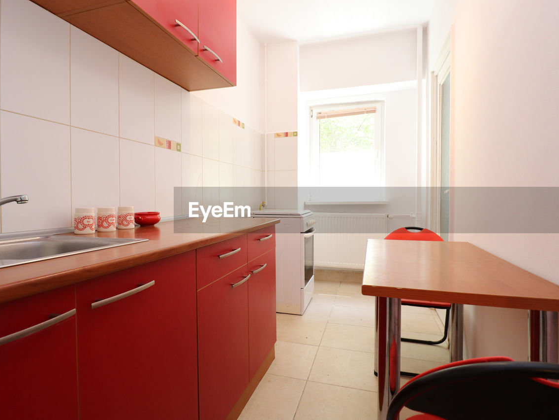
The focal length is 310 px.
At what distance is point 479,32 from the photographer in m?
1.61

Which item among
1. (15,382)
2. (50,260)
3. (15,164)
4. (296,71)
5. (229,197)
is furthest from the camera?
(296,71)

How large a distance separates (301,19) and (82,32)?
7.58ft

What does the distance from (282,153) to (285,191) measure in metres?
0.43

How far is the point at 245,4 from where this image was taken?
9.07 feet

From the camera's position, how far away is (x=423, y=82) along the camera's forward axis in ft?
11.0

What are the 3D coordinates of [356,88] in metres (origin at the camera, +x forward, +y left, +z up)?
(3.56, -0.88, 1.40)

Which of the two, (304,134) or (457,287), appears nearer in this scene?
(457,287)

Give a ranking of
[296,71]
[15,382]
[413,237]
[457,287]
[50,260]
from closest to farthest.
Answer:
[15,382] < [50,260] < [457,287] < [413,237] < [296,71]

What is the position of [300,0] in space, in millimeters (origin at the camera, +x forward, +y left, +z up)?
(2714, -186, 1853)

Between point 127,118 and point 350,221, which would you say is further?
point 350,221

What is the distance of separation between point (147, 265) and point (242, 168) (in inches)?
86.8

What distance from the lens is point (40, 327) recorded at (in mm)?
544

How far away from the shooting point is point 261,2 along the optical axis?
8.94 feet

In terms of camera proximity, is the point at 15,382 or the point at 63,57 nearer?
the point at 15,382

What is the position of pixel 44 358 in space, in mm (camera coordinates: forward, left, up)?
(571, 454, -285)

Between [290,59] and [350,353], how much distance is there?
2980 mm

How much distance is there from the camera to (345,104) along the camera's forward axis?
13.0 feet

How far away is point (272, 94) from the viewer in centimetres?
346

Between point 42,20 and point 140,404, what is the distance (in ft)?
4.52

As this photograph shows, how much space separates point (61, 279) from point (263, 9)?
303cm

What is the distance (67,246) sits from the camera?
1.03 meters

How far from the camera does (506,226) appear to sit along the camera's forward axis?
1.28 meters
